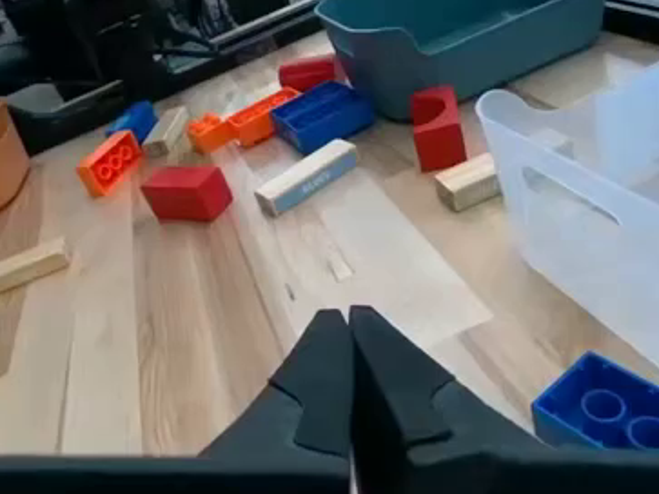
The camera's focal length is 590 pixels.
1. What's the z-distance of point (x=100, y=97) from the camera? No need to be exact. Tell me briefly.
Around 0.69 m.
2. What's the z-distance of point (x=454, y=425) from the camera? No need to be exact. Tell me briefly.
Around 0.06 m.
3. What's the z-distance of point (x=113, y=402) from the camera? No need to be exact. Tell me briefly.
Around 0.31 m.
